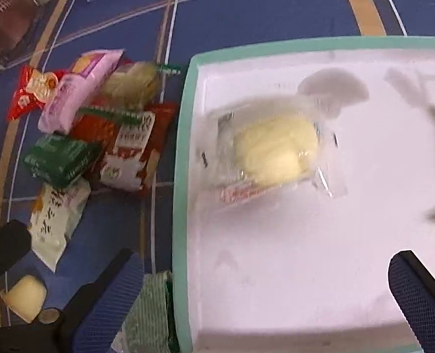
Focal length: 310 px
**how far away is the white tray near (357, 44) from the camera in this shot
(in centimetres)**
21.0

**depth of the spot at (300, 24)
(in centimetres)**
25.8

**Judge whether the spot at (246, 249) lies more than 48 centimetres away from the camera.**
no

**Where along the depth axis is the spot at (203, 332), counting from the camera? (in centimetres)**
19.9

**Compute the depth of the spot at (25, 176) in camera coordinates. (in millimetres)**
300

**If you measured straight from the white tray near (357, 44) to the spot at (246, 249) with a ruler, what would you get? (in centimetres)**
18.3

